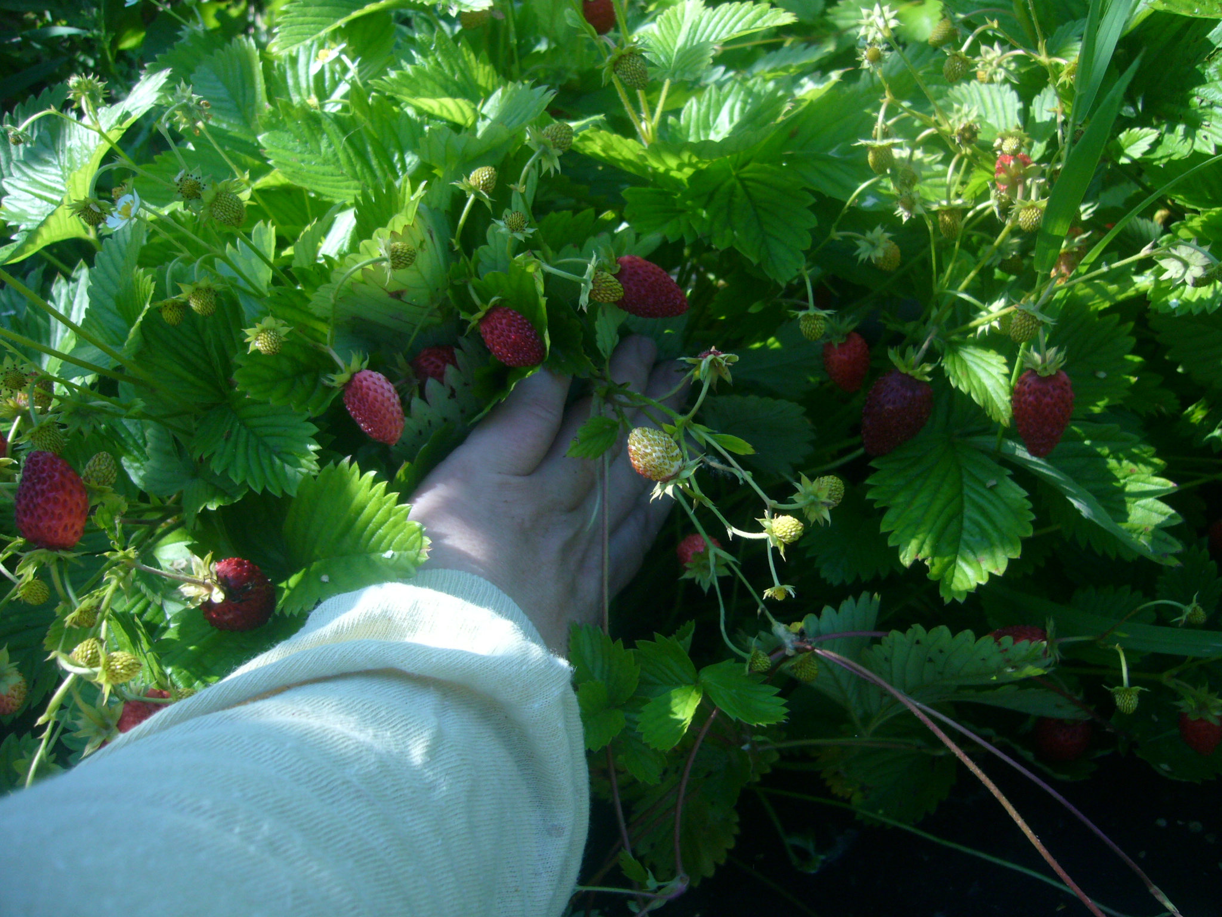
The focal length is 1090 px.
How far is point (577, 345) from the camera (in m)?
0.413
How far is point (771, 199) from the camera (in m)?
0.418
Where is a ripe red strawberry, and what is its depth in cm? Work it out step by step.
Location: (50, 502)
Endpoints: (42, 451), (59, 549)
Apparent span = √((59 − 42)² + (549 − 451)²) = 99 px
True span ≈ 3.3 cm
Distance = focal length × true span ÷ apparent span = 1090 × 3.3 ÷ 99 = 36.3 cm
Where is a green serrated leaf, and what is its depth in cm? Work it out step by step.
Location: (346, 537)
Endpoints: (280, 598), (395, 499)
Apparent span = √((395 − 280)² + (598 − 499)²) = 152 px
True span ≈ 5.2 cm
Distance = focal length × true span ÷ apparent span = 1090 × 5.2 ÷ 152 = 37.3 cm
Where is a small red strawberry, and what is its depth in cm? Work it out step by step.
Location: (1042, 405)
Endpoints: (1037, 457), (1049, 351)
Apparent span = √((1049 − 1037)² + (457 − 351)²) = 107 px
True span ≈ 3.8 cm
Distance = focal length × true span ÷ apparent span = 1090 × 3.8 ÷ 107 = 38.7 cm
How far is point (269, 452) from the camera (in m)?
0.388
